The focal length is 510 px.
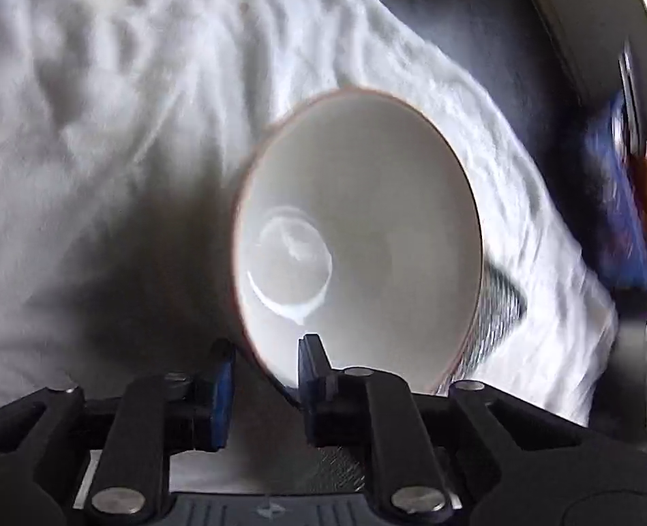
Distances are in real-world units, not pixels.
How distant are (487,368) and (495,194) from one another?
0.11 meters

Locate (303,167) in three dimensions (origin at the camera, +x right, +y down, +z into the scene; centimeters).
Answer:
(-0.7, -3.3, 17.5)

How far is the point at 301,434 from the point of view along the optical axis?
22.0 cm

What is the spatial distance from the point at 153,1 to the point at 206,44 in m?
0.03

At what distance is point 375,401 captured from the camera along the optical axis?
9.3 centimetres

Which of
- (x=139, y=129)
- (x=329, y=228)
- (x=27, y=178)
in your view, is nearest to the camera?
(x=27, y=178)

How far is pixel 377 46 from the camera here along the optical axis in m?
0.26

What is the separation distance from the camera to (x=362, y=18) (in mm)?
248

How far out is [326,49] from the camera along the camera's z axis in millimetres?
235

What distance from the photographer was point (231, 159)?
0.20 metres

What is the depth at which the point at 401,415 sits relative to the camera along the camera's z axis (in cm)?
8.7

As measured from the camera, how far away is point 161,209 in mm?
182

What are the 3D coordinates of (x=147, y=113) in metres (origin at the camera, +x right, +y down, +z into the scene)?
(-0.063, -0.054, 0.170)

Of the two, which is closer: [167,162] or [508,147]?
[167,162]

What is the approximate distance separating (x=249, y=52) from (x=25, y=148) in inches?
4.15

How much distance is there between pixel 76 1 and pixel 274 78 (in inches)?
3.61

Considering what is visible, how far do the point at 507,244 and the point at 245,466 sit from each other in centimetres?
22.3

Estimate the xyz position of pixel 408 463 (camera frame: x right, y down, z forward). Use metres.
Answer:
(0.013, 0.030, 0.071)

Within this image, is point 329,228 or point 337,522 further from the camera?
point 329,228

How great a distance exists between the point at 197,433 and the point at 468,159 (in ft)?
0.84

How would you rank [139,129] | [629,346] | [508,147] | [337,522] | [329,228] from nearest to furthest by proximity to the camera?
[337,522] → [139,129] → [329,228] → [508,147] → [629,346]

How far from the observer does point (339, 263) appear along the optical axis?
20.2 cm
